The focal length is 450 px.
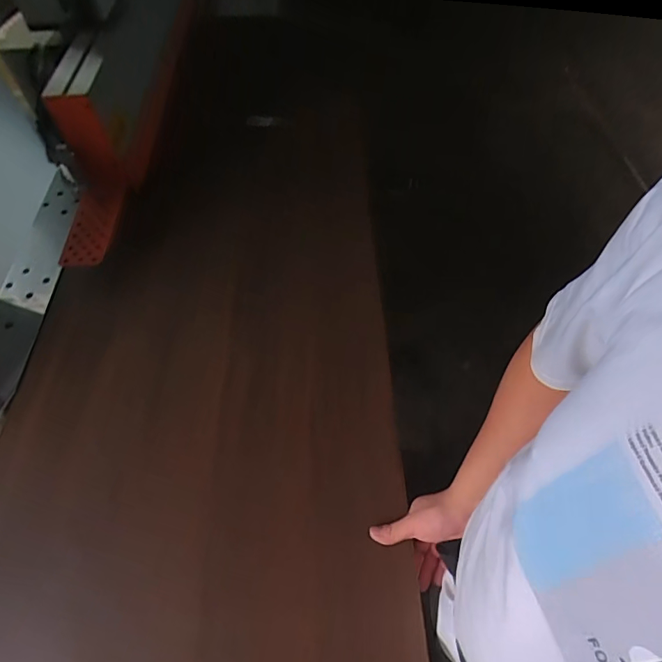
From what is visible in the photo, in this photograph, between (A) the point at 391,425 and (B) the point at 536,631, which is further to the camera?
(A) the point at 391,425

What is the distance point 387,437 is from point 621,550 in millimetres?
445

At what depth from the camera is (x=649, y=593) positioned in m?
0.217

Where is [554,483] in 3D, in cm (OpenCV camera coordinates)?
(13.3, 9.1, 26.9)

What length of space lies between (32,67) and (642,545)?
3.825 feet

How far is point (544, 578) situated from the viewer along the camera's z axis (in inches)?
10.71

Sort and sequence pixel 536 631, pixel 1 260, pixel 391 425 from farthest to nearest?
pixel 1 260
pixel 391 425
pixel 536 631

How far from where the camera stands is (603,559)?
0.778ft

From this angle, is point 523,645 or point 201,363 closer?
point 523,645

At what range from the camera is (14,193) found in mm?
1054

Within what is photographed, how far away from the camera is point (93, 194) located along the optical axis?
82.7 cm

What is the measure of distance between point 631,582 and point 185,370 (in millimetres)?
735

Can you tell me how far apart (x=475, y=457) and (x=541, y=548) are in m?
0.264

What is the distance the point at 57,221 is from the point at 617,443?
1.020 meters

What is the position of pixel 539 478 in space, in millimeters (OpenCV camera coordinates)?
(130, 92, 283)

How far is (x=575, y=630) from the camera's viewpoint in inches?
9.90

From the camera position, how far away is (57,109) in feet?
2.427

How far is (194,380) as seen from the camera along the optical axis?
814 mm

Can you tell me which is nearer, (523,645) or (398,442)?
(523,645)

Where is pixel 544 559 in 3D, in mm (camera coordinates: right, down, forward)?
(129, 138, 272)

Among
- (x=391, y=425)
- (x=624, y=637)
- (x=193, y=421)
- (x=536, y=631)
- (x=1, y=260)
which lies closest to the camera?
(x=624, y=637)

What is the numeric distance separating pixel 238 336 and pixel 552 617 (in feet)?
2.181

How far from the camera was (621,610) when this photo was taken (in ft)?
0.748
